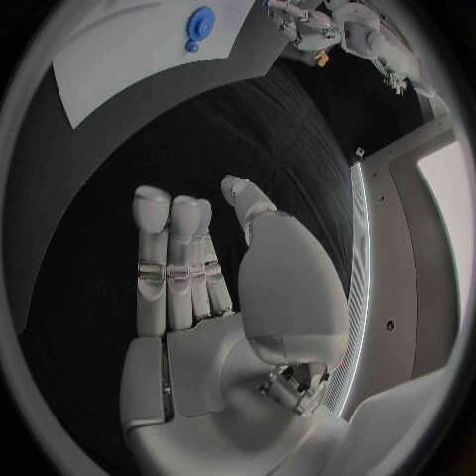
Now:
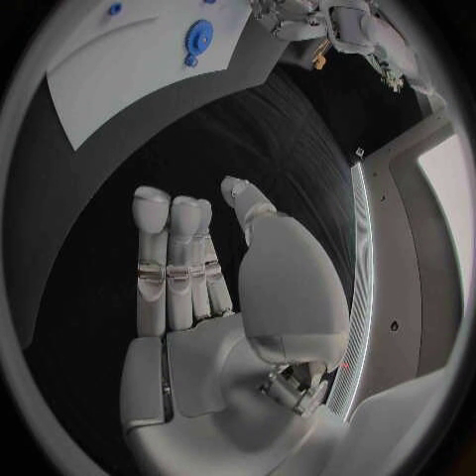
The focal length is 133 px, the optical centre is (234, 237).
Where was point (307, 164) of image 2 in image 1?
[307, 160]
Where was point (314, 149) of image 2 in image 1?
[314, 146]
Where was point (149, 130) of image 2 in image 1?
[148, 113]
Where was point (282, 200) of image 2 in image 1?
[281, 197]
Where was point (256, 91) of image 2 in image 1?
[256, 83]
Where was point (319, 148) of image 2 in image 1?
[319, 145]
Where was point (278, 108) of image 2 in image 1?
[279, 103]
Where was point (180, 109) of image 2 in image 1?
[180, 94]
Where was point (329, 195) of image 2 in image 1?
[328, 193]
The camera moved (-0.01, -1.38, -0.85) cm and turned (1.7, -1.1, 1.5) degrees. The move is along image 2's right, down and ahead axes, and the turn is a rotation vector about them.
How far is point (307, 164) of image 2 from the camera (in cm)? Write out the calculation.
Same point in image 1: (307, 160)
Lens distortion: too large to triangulate
Depth by eye ≈ 113.6 cm
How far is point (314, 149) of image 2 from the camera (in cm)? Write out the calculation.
Same point in image 1: (314, 146)
Lens distortion: too large to triangulate
Depth by eye ≈ 131.5 cm
